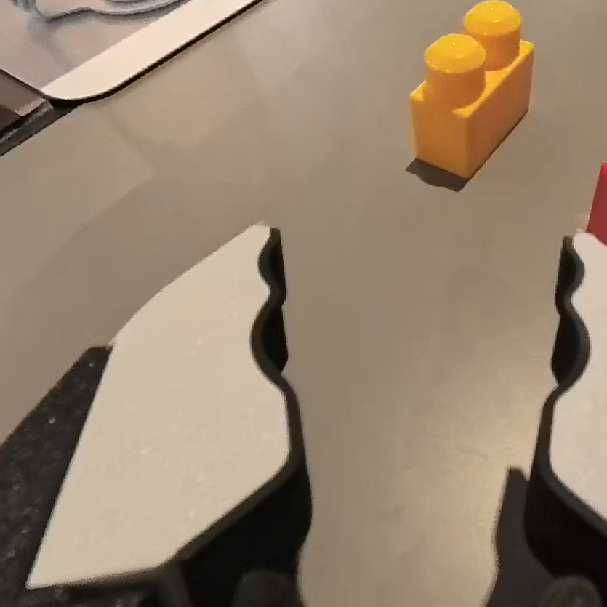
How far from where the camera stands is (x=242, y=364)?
91 mm

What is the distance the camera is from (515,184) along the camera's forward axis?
0.262 m

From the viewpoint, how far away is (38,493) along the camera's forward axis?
7.7cm

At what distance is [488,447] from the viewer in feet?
0.644

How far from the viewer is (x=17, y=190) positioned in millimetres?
335

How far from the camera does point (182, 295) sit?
108 millimetres

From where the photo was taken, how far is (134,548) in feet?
0.228
